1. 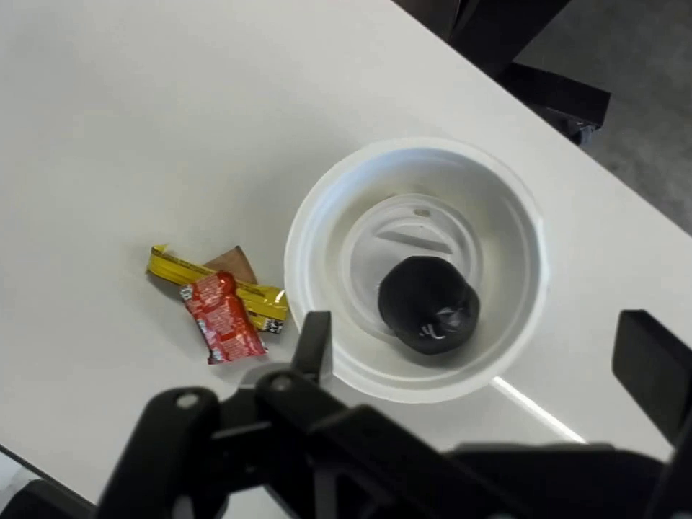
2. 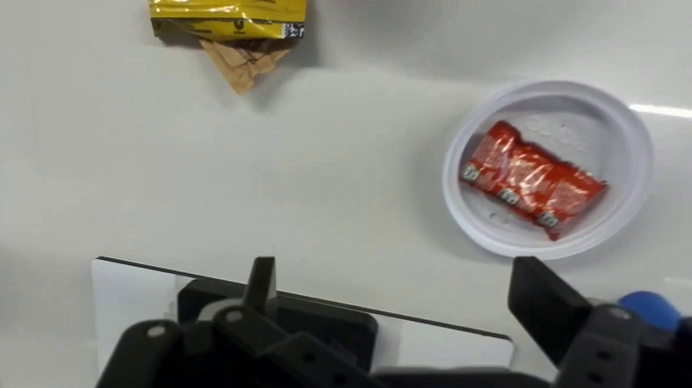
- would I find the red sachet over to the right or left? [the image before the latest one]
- left
